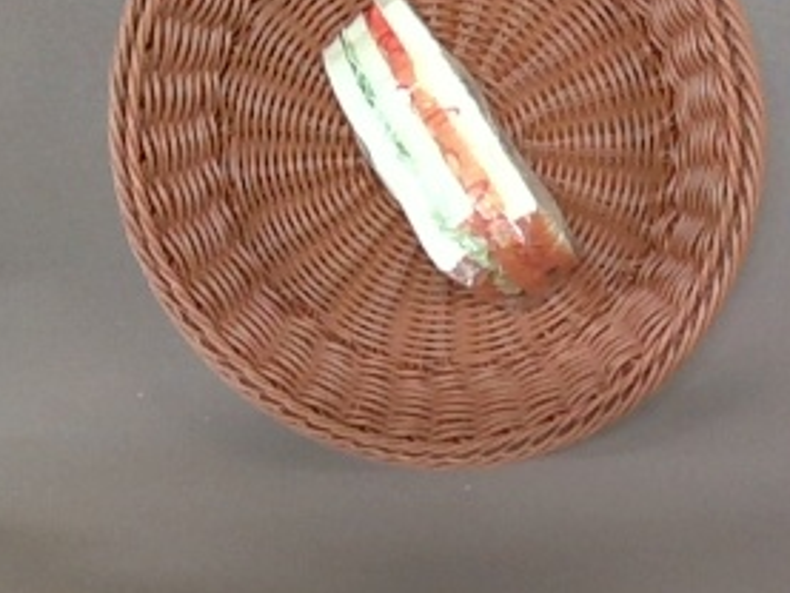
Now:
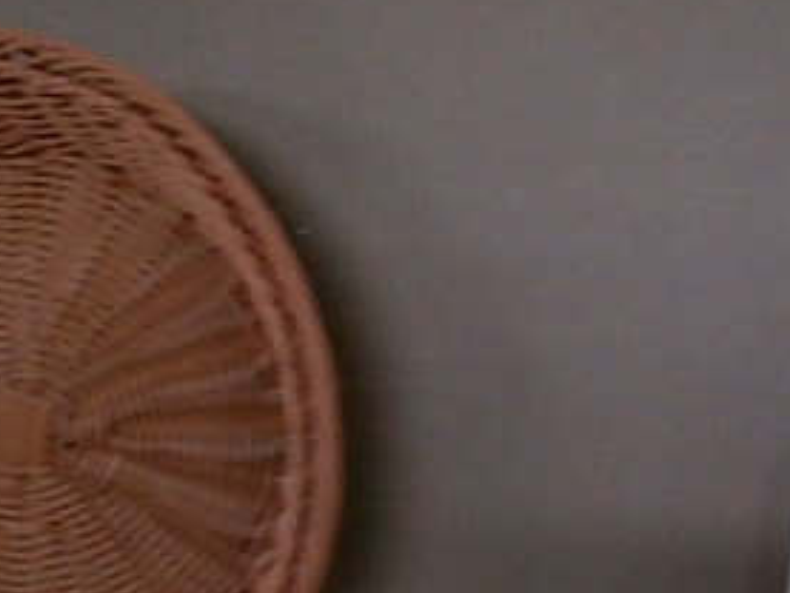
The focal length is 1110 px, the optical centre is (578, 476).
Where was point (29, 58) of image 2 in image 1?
out of view
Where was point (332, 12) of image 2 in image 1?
out of view
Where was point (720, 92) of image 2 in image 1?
out of view
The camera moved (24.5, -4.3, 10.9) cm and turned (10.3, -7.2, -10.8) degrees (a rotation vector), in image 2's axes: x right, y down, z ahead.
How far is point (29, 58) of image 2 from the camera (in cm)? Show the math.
Same point in image 1: out of view, so can't triangulate
Depth: about 38.7 cm
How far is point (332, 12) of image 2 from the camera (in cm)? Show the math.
Same point in image 1: out of view, so can't triangulate
Depth: about 41.9 cm
